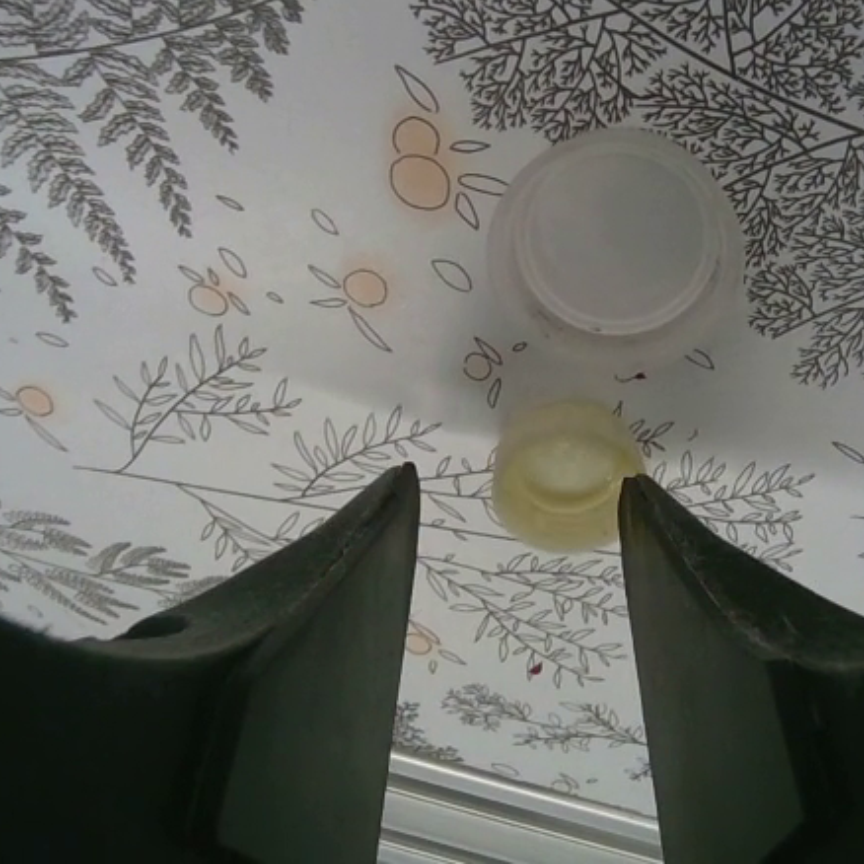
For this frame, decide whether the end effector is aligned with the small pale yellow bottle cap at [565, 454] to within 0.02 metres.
Yes
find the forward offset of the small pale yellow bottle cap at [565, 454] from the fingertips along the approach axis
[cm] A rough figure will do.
1 centimetre
